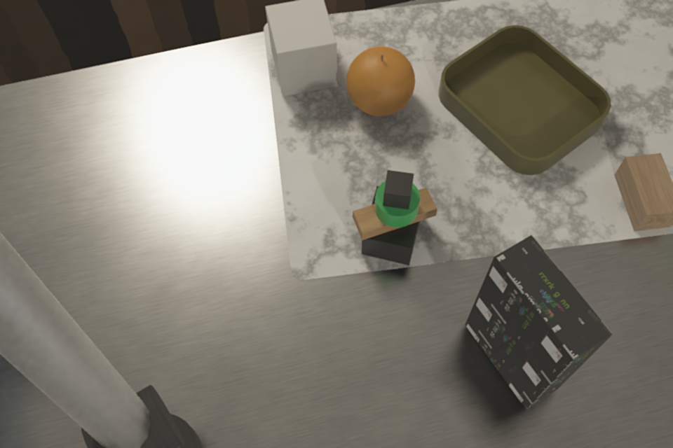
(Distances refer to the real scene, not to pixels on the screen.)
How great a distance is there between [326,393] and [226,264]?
0.177m

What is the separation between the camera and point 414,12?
0.938 meters

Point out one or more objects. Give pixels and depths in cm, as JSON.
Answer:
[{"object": "tray", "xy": [523, 99], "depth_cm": 86.8}]

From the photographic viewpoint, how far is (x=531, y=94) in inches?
34.30

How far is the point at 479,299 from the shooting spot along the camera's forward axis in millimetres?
670

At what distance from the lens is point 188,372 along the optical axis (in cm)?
72.2

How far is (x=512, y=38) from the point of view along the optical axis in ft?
2.956

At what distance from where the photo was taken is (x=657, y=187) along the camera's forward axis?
770 mm

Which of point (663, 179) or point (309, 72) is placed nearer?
point (663, 179)

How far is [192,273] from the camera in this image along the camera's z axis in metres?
0.772

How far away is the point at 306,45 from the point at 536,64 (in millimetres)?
291

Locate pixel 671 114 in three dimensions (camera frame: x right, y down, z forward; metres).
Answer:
(0.396, -0.130, 0.859)

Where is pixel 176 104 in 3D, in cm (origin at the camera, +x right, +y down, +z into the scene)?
(-19.3, -14.4, 87.5)

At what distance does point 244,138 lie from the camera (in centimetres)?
85.1

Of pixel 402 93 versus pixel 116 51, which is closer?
pixel 402 93

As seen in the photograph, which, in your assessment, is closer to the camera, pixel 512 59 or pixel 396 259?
pixel 396 259

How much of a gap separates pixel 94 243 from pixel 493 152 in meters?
0.458

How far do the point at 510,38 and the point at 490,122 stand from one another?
0.126 meters
